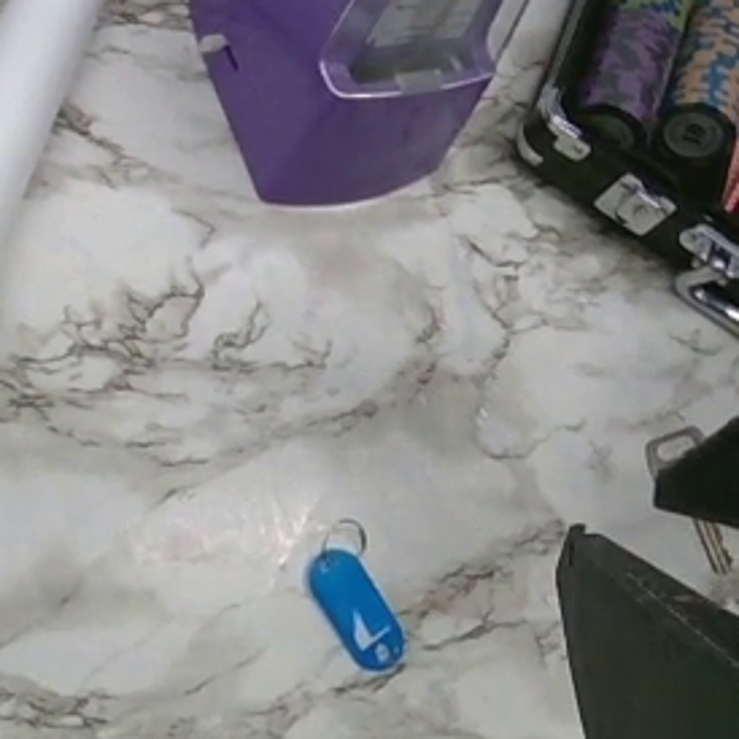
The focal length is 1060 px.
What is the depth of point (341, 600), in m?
0.388
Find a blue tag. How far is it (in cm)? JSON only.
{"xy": [365, 624], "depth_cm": 38.9}
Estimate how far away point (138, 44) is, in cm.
43.3
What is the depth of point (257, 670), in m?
0.373
